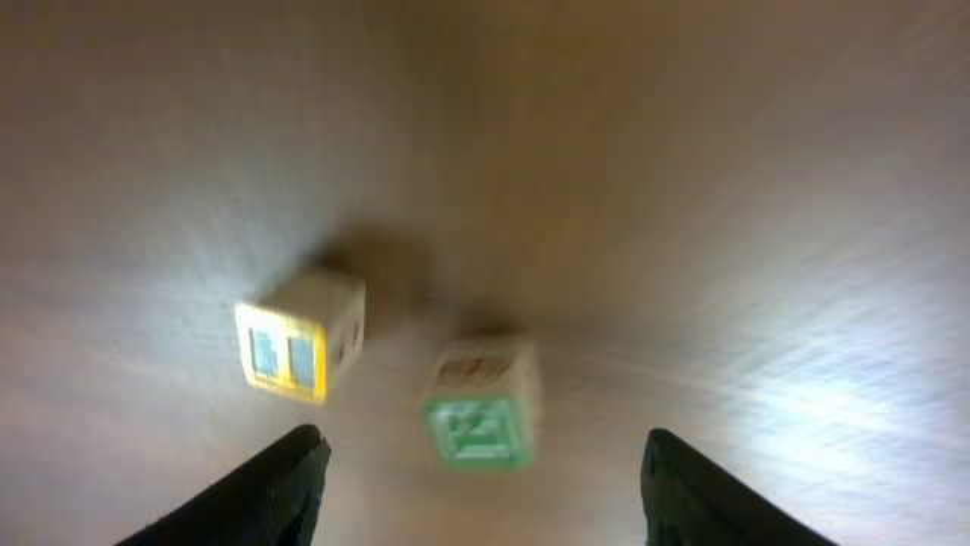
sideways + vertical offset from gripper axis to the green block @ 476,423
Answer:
0.1 cm left / 3.4 cm down
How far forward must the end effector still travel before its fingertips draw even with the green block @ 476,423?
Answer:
Around 4.6 cm
